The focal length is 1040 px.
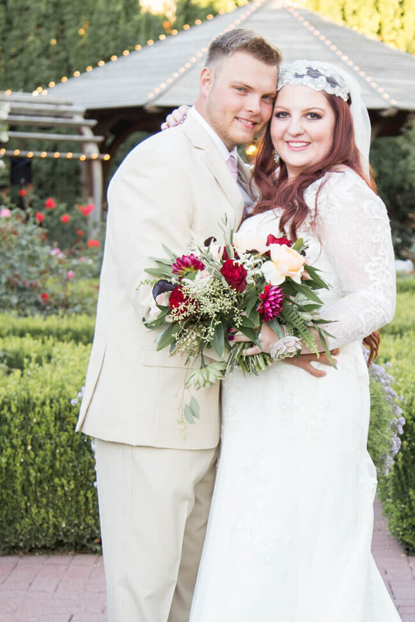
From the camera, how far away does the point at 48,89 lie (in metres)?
16.2

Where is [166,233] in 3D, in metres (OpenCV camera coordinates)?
(-0.12, -0.23, 3.06)

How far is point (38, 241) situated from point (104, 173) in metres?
9.19

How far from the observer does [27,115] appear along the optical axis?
15540mm

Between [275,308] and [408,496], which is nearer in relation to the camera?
[275,308]

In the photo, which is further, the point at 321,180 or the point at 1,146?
the point at 1,146

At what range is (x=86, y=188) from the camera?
53.0 feet

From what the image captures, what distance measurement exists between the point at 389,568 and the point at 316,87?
2691 millimetres

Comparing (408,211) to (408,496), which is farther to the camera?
(408,211)

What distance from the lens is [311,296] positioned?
2720 millimetres

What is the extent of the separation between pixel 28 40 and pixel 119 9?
1706 mm

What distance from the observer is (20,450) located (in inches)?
201

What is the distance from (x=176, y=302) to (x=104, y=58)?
54.6 feet

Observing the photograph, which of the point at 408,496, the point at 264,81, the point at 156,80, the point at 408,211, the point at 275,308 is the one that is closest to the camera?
the point at 275,308

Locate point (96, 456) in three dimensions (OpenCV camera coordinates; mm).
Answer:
(-342, 450, 3230)

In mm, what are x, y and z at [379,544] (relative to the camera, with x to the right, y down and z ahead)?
(891, 1213, 5313)

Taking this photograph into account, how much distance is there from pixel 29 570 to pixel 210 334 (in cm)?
268

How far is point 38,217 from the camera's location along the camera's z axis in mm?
9390

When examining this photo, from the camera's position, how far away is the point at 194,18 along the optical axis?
18.9m

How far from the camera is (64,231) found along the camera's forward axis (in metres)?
16.9

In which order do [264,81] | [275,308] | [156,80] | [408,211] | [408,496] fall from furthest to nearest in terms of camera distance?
1. [408,211]
2. [156,80]
3. [408,496]
4. [264,81]
5. [275,308]

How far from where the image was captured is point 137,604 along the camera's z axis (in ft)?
10.2

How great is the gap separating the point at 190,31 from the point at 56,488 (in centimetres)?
1183
